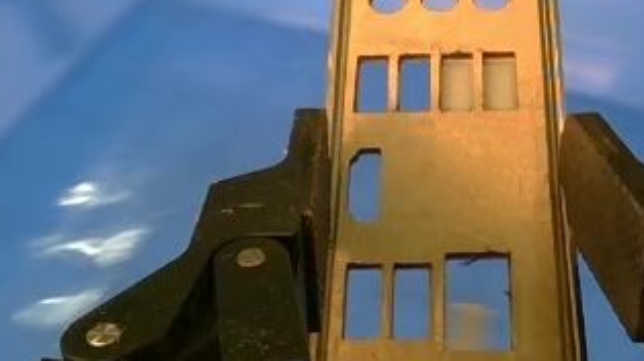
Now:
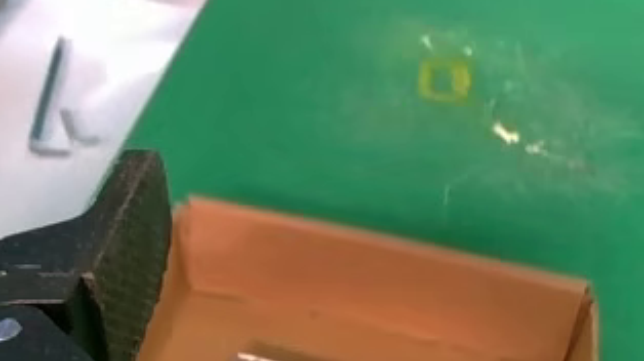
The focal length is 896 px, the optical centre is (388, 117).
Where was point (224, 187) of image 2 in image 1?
out of view
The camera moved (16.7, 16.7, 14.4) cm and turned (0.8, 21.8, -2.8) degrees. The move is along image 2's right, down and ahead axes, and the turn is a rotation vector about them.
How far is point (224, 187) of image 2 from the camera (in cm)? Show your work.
Same point in image 1: out of view, so can't triangulate
Depth by eye ≈ 45.0 cm
